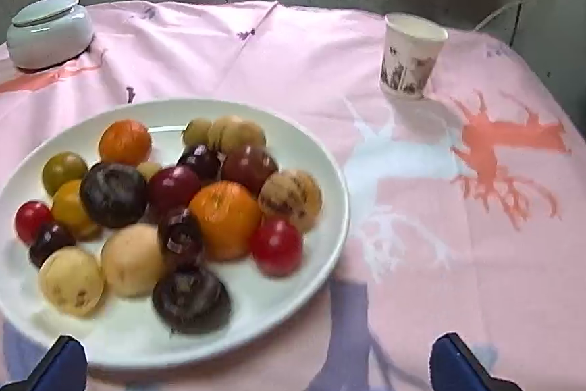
1. Say someone nudges the paper cup straight away from the middle of the picture. Would it slide left or right?
A) left B) right
B
2. In a left-right flipped copy of this picture, which side would the dark red fruit near (35, 214) be on relative to the small yellow-brown fruit near (290, 196), right or left?
A) left B) right
B
3. Camera's view: is leftward or rightward the way to push the paper cup so it ends up touching the small yellow-brown fruit near (290, 196)?
A) rightward B) leftward
B
4. The white plate near (125, 335) never gets reached by a sideways scan starting at the image centre if the scan goes which way, right or left?
A) right B) left
A
5. If the camera focused exactly on the dark red fruit near (35, 214), would the paper cup be blurred because it lies in front of the focus or behind the focus?
A) behind the focus B) in front of the focus
A
